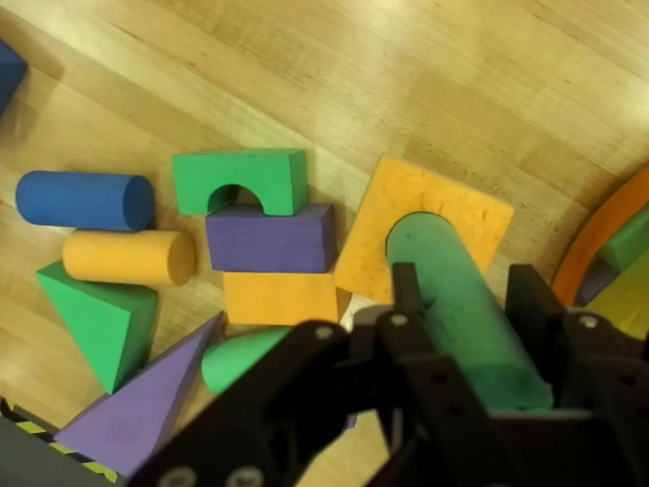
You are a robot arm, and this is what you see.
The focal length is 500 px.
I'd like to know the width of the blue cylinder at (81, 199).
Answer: It's about 1.5 in across.
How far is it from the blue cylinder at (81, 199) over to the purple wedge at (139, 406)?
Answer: Approximately 5.9 in.
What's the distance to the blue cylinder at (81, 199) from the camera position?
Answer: Depth: 12.5 in.
